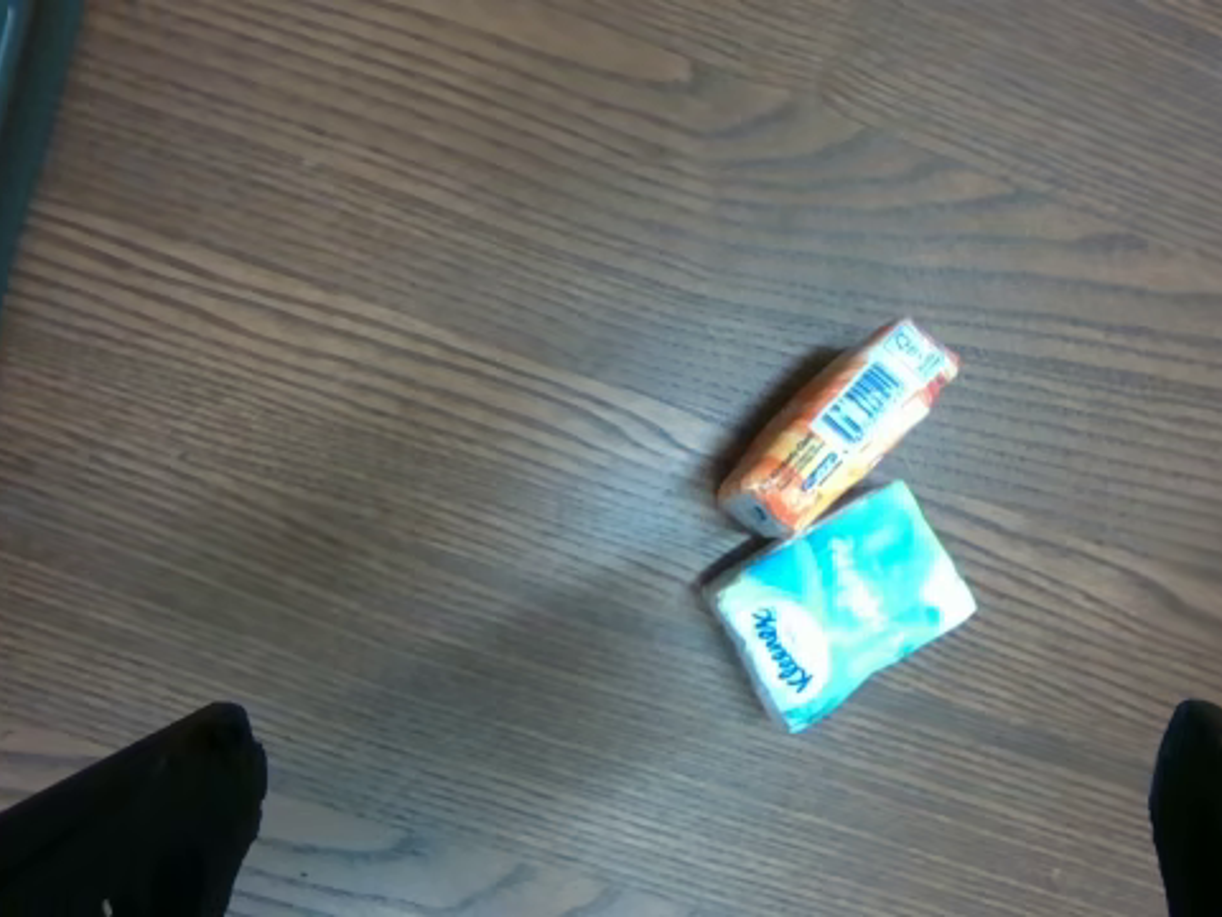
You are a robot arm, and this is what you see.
I'm curious how long the orange packet at x=859, y=406 is. Tell me briefly. -> Around 8.0 cm, longest side.
Tell me how wide the orange packet at x=859, y=406 is. Tell me briefly. -> Close to 3.1 cm.
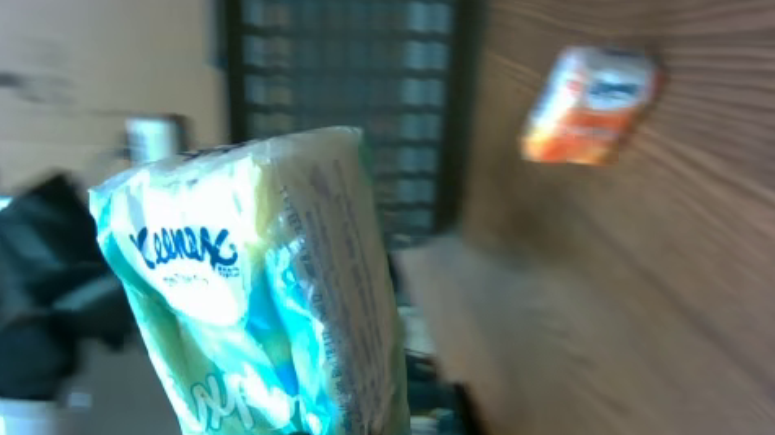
Tell me how wide the orange-and-white tissue pack at x=603, y=85 is. Tell me briefly. -> Close to 5.6 cm.
